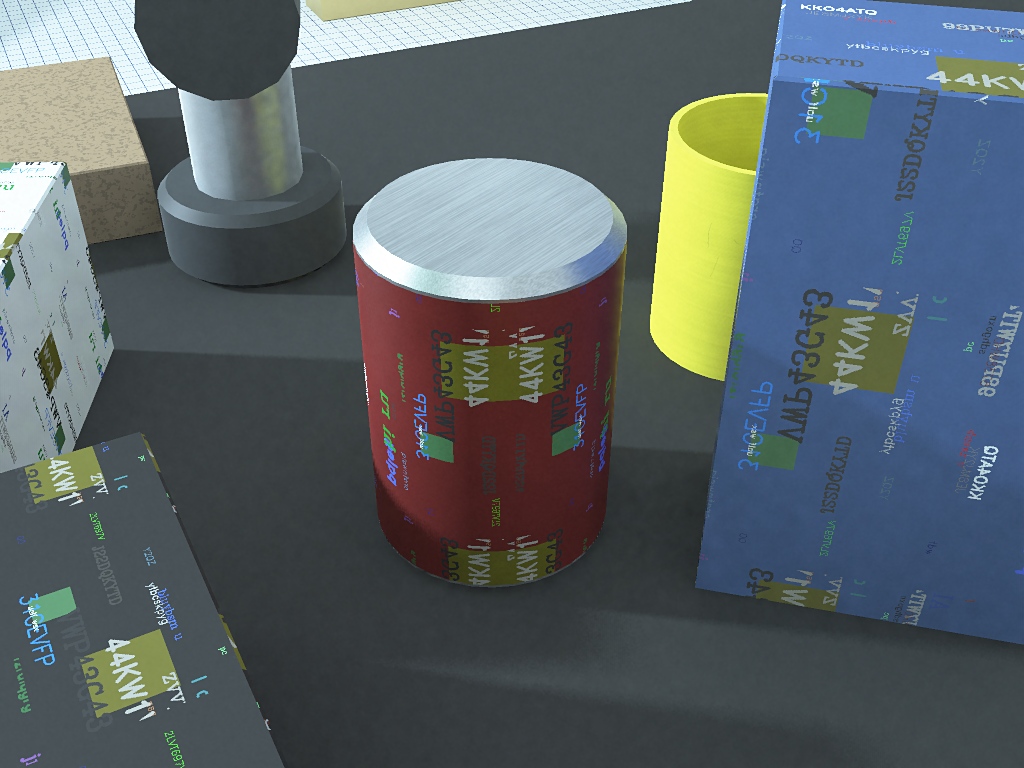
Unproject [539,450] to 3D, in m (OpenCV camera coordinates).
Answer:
(0.007, 0.018, 0.303)

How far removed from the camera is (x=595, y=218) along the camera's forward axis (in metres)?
0.296

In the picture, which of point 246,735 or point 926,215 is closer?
point 246,735

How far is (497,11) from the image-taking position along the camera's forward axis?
287.0cm

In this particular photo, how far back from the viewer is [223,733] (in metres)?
0.203

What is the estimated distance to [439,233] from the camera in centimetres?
28.9

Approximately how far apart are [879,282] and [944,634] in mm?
121

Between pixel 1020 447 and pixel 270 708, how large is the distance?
0.208 meters

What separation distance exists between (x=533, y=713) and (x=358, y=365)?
17.2 cm

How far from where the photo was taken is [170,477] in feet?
1.236

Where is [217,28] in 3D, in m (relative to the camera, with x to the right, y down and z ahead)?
(-0.108, -0.130, 0.408)

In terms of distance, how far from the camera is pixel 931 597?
1.043 feet

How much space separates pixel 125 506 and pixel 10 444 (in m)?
0.104

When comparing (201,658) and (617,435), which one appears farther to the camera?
(617,435)

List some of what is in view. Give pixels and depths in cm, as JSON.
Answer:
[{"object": "can", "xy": [490, 364], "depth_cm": 28.3}]

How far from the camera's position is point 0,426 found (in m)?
0.326

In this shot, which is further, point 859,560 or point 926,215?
point 859,560

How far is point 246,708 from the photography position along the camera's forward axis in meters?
0.208
